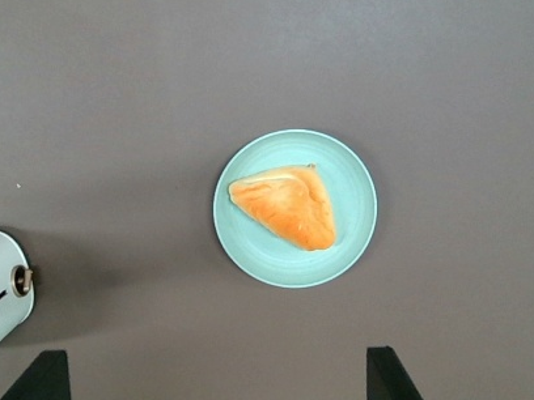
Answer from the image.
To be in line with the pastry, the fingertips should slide 1.9 inches to the right.
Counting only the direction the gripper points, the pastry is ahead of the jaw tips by 17.2 inches.
